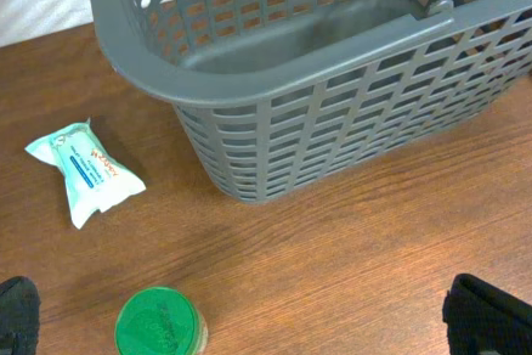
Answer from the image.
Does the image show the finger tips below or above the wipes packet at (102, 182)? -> below
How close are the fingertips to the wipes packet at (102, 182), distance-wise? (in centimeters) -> 38.5
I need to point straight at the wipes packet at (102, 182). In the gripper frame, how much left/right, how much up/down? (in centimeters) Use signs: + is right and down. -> [-17.1, 14.6]
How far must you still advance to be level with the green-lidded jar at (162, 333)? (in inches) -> 5.9
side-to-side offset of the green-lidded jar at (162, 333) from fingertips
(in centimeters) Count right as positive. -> -7.5
